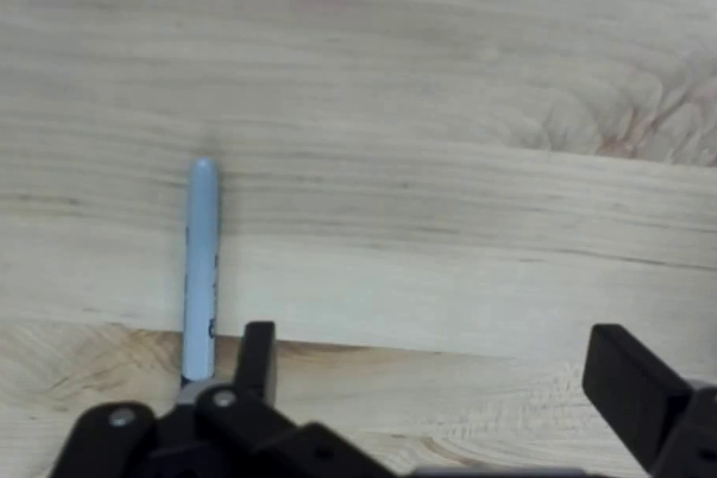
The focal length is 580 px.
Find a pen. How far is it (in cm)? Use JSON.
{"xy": [204, 183], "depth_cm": 19.8}
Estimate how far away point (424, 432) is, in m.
0.252
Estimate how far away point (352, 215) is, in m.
0.213
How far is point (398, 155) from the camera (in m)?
0.204
